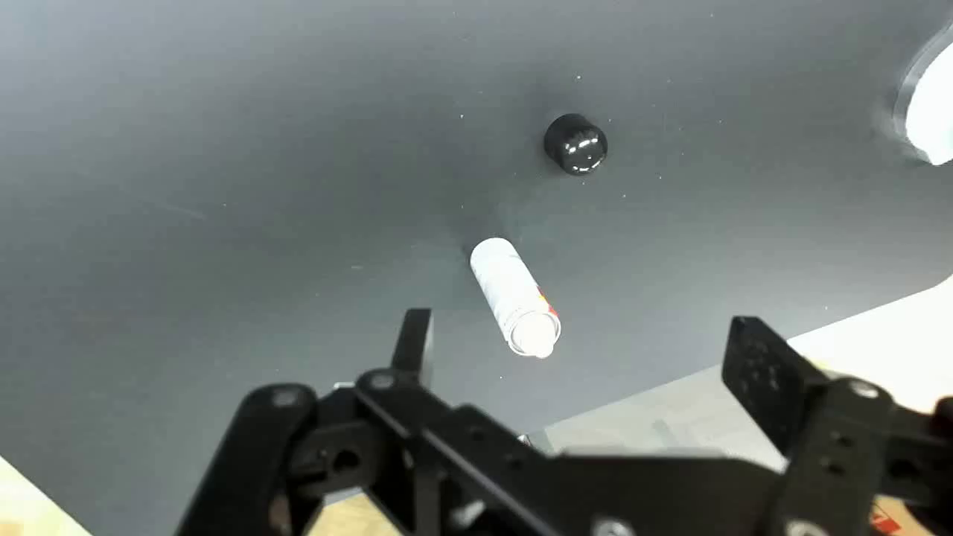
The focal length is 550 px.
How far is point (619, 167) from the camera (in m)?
0.60
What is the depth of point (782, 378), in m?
0.13
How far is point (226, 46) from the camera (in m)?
0.45
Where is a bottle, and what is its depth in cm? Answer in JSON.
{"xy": [527, 318], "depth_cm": 49.3}
